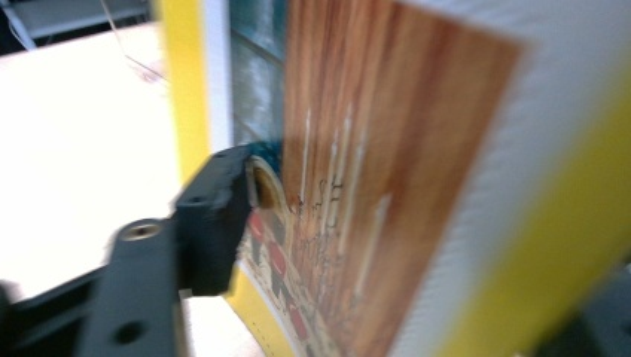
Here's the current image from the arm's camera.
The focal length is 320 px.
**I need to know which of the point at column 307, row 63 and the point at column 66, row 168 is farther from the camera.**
The point at column 66, row 168

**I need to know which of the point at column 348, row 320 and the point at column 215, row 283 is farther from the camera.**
The point at column 348, row 320

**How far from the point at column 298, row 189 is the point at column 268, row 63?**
3.7 cm

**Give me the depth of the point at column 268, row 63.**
9.1 cm

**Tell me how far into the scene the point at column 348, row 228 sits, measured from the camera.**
8.3 cm

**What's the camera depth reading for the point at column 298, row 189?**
9.6 cm

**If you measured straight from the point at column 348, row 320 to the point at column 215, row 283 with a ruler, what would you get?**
4.4 cm

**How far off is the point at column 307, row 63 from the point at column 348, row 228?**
4.2 cm

